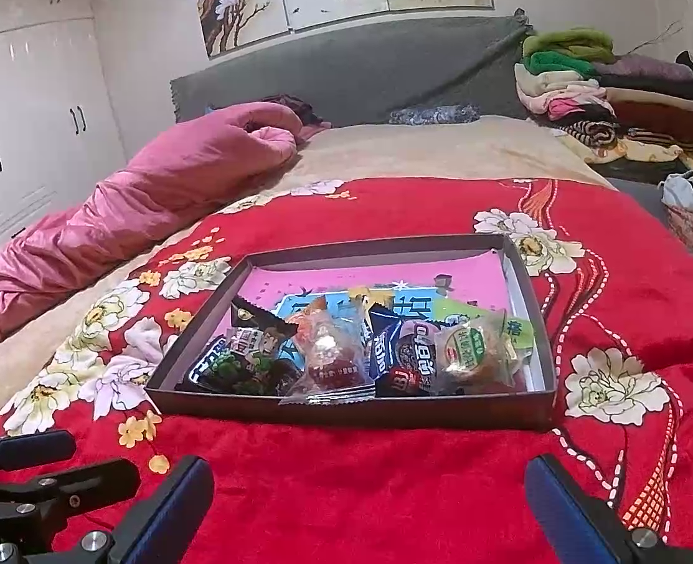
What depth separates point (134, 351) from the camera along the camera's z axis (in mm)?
384

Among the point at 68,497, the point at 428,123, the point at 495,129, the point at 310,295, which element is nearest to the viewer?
the point at 68,497

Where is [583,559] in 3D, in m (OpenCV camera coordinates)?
(0.053, 0.060, 0.056)

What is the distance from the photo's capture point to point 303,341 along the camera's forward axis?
27.1 centimetres

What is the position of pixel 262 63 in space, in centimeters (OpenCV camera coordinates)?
(-52.4, -135.7, 203.9)

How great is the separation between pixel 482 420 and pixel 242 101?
7.771ft

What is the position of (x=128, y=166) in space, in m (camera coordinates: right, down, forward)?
(-0.520, -0.296, 0.785)

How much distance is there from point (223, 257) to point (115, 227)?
405 millimetres

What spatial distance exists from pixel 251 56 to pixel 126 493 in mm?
2503

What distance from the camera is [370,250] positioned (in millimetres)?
424

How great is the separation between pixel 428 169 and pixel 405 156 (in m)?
0.21

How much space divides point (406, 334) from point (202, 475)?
0.17 m

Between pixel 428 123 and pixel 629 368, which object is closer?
pixel 629 368

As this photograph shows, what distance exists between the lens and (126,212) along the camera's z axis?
29.30 inches

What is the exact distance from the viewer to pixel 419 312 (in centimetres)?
33.2

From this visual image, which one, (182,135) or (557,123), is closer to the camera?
(182,135)

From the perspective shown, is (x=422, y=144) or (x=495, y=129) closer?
(x=422, y=144)

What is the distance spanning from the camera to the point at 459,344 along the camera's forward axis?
0.704ft

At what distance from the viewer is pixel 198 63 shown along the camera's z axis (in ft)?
7.21

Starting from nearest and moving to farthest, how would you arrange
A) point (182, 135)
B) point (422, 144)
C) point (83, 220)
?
point (83, 220) < point (182, 135) < point (422, 144)

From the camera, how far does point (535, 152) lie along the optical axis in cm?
87.7

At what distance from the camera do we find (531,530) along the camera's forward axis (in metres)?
0.15

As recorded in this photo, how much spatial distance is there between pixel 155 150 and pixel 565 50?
1707mm
